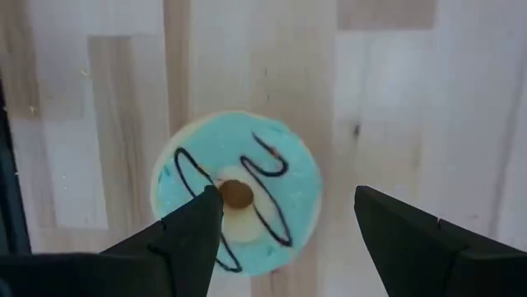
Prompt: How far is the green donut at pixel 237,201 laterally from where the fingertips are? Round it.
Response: Left by 2 centimetres

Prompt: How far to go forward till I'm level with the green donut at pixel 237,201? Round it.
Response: Approx. 1 centimetre

